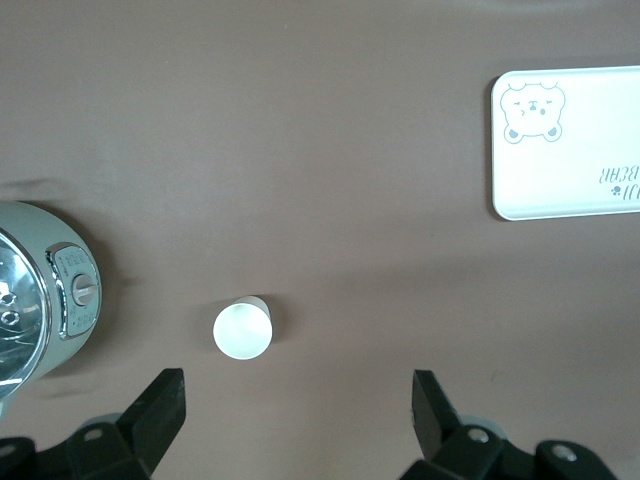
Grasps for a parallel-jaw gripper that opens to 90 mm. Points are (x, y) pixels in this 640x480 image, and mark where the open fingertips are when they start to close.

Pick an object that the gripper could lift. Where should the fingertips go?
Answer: [[215, 312], [276, 336]]

